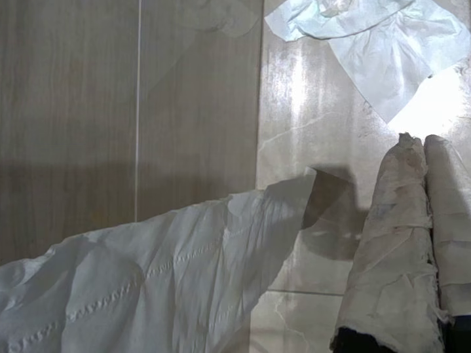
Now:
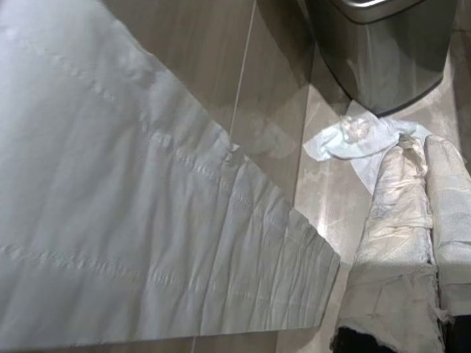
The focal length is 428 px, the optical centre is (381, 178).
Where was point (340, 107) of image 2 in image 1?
out of view
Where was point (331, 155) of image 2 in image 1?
[303, 33]
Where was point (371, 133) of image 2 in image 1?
[355, 3]
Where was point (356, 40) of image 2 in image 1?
out of view
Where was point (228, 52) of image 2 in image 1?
out of view
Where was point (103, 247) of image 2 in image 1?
out of view
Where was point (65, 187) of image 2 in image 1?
out of view
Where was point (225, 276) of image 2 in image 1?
out of view
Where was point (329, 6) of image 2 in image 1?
out of view
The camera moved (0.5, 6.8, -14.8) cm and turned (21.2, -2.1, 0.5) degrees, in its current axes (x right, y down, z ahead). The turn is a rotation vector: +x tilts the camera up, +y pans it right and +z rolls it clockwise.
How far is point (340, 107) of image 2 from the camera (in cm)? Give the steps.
In image 1: out of view, so can't triangulate
Estimated depth ≈ 78.0 cm
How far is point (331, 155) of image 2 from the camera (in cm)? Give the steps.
In image 1: (303, 33)
Lens distortion: small
With the camera's turn undone = (303, 33) rotated by (-21.2, 2.1, -0.5) degrees = (322, 197)
Disparity in y = 197 - 155 = 42 px
Pixels from centre = 197 - 178 = 19 px
Depth = (focal length * move down - pixels from centre * move ahead) / disparity = (428 * 6.8 - 19 * (-14.8)) / 42 = (2910.4 - (-281.2)) / 42 = 3191.6 / 42 = 76.0 cm
